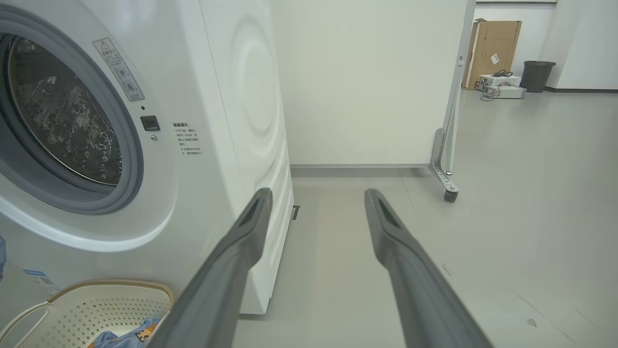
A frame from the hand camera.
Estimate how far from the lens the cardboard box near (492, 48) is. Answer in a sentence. The camera is separated from the cardboard box near (492, 48) by 284.8 centimeters.
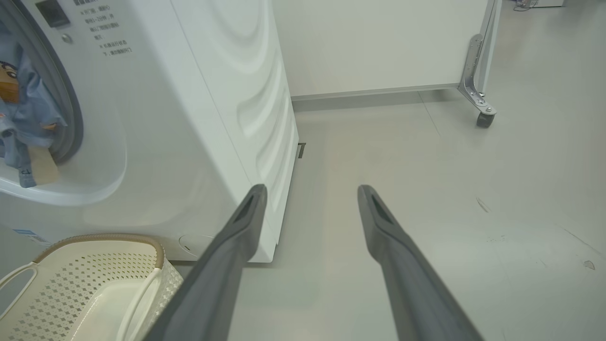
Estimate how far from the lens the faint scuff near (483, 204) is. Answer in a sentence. The camera is separated from the faint scuff near (483, 204) by 52.0 centimeters.
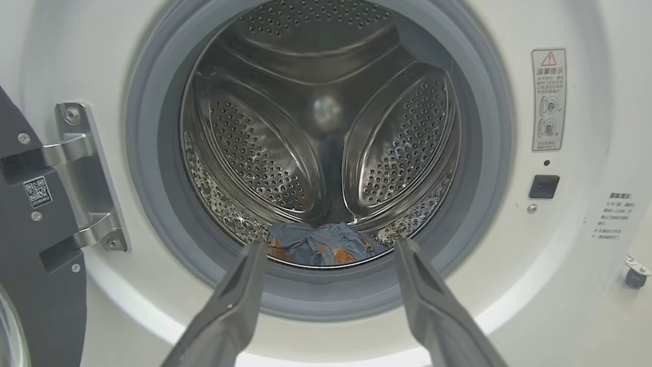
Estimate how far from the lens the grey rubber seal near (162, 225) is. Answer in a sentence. The camera is separated from the grey rubber seal near (162, 225) by 29.9 centimeters.
